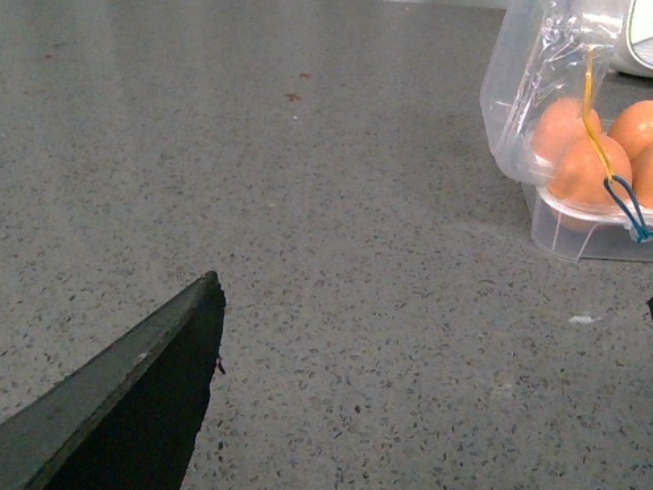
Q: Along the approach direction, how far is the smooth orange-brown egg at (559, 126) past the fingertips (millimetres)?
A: Looks like 151 mm.
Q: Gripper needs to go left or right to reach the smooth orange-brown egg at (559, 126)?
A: Right for the smooth orange-brown egg at (559, 126).
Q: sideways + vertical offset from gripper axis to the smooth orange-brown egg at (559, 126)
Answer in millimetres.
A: You'd move 71 mm right and 33 mm down.
